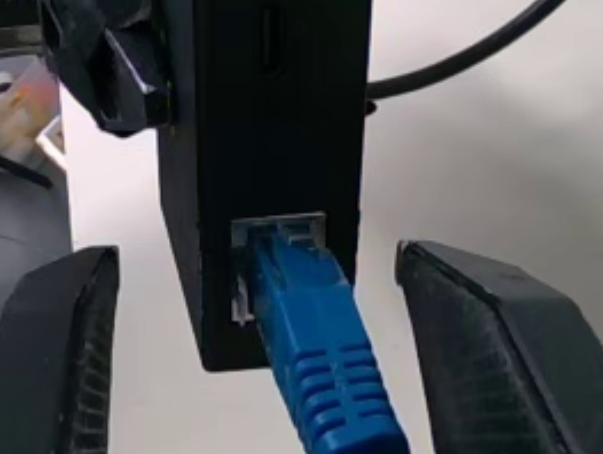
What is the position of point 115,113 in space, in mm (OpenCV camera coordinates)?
(-27, -16, 126)

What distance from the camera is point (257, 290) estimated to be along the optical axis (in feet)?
0.371

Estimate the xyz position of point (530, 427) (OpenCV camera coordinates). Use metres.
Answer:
(0.016, 0.014, 0.069)

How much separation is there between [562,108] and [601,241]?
0.055 meters

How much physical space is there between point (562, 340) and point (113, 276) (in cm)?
4.7

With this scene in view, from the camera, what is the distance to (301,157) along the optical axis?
0.113 m

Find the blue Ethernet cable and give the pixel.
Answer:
(345, 420)

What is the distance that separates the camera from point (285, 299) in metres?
0.105

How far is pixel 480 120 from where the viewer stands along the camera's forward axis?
305 millimetres

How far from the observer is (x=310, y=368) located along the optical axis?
95mm

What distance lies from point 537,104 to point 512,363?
23.7 centimetres

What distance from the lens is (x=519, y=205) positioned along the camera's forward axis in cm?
27.5

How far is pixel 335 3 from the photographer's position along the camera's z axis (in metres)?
0.104

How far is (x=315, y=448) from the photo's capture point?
0.292 feet
